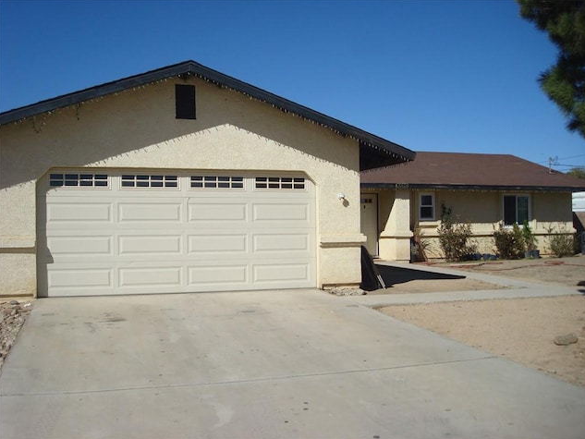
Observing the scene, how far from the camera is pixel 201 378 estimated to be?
6174 millimetres

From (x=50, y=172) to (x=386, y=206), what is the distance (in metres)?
12.9

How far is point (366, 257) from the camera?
44.3 feet

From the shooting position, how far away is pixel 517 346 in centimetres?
779

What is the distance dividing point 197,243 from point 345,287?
10.9 feet

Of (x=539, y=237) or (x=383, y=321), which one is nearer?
(x=383, y=321)

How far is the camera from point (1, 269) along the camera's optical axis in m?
10.6

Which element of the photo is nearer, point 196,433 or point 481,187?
point 196,433

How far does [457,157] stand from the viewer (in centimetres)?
2616

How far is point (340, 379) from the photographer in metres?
6.18

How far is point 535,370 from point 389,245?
14213 millimetres

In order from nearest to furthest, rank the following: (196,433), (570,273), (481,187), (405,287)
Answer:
(196,433)
(405,287)
(570,273)
(481,187)

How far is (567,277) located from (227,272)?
32.1ft

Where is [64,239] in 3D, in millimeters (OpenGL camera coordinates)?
(-4345, -387, -10989)

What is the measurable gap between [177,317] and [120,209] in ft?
9.88

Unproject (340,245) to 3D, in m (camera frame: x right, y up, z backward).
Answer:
(1.02, -0.55, -12.31)

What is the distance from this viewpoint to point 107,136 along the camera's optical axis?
11.1 metres

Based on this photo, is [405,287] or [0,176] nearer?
[0,176]

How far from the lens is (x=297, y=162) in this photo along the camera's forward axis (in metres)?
12.1

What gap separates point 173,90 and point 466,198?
13957 mm

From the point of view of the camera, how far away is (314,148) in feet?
40.1

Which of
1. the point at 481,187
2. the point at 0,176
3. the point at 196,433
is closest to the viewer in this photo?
the point at 196,433

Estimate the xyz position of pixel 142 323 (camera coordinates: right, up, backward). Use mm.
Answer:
(-2291, -1584, -8833)
